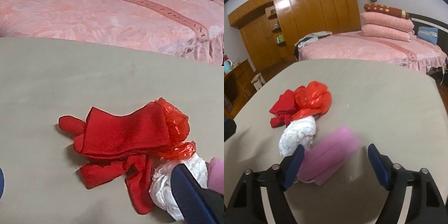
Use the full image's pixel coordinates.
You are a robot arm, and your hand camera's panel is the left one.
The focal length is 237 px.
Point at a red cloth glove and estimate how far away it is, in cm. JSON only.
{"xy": [120, 138], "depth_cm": 21.5}
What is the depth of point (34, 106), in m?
0.292
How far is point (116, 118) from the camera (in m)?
0.240
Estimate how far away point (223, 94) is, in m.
0.347
